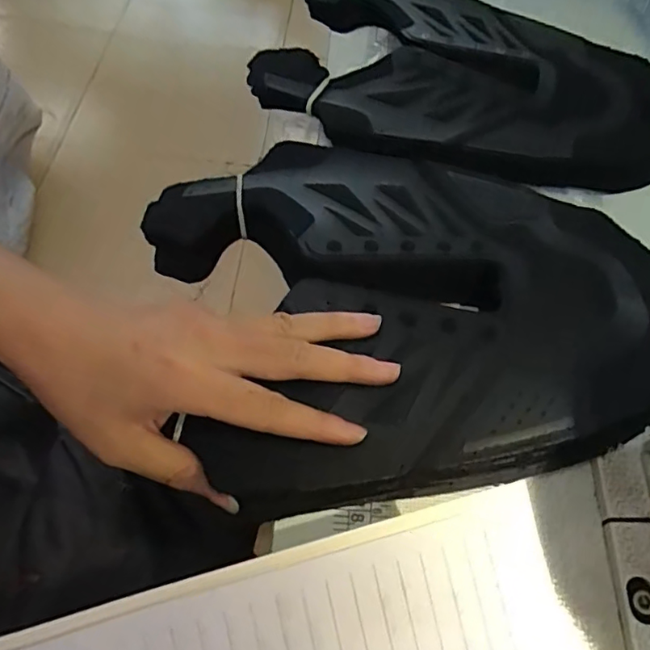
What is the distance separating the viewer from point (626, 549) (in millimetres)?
239

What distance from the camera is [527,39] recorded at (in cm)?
44.3

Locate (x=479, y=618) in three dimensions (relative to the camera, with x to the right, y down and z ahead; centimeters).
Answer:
(5.2, 9.9, 17.9)

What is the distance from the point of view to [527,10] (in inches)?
18.09

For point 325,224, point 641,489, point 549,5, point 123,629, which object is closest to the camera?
point 123,629

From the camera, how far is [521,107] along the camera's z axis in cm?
37.7

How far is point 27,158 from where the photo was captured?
1.336 meters

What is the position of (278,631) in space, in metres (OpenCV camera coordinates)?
(-0.014, 0.096, 0.173)

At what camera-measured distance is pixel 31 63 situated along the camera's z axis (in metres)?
1.972

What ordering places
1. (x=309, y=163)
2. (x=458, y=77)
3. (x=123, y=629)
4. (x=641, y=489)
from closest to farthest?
(x=123, y=629) → (x=641, y=489) → (x=309, y=163) → (x=458, y=77)

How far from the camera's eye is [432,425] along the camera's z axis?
25.2 cm

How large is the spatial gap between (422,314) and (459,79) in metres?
0.216

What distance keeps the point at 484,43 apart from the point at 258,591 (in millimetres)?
427

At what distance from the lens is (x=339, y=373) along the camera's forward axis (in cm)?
25.2

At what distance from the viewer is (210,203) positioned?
34.9cm

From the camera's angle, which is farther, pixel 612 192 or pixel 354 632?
pixel 612 192

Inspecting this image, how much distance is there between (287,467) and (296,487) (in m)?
0.010

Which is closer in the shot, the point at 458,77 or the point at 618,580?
the point at 618,580

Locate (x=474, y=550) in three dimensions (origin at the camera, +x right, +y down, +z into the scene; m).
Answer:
(0.051, 0.077, 0.181)

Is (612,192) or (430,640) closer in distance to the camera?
(430,640)

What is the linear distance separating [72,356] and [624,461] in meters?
0.260

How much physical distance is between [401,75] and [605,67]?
0.172 m

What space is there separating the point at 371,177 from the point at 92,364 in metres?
0.195
